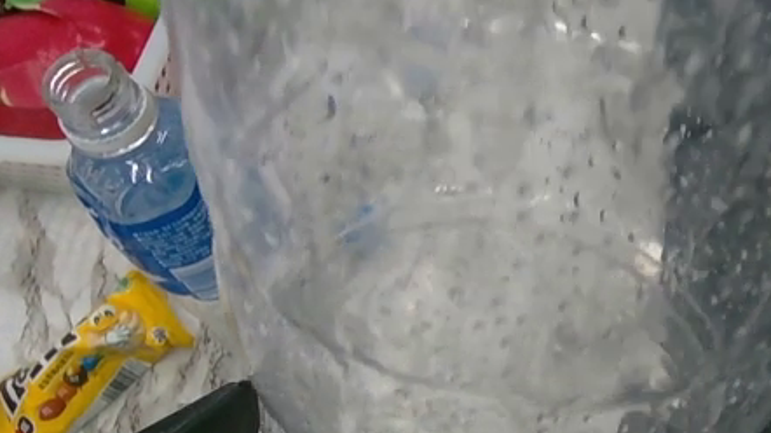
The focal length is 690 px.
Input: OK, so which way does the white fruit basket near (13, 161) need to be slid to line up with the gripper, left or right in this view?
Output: right
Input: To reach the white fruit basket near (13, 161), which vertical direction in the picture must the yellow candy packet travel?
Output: up
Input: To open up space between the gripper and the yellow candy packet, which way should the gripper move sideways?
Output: right
